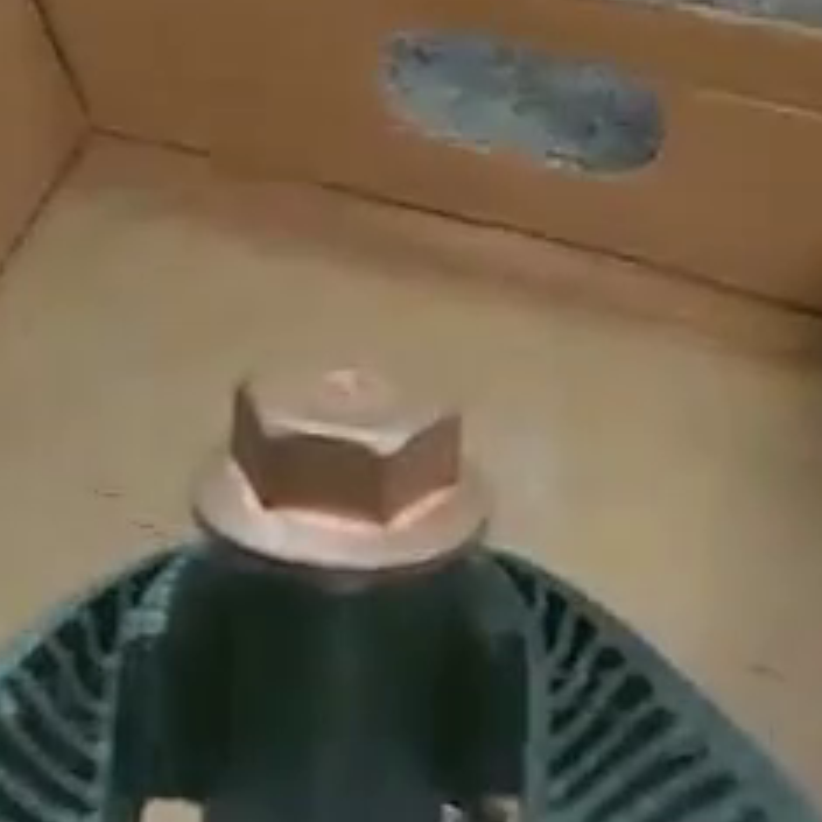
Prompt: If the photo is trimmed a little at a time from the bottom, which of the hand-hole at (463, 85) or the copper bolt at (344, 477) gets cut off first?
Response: the copper bolt

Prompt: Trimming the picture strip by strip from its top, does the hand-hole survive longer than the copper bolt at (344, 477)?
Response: no

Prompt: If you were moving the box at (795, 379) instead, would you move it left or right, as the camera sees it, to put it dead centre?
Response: left

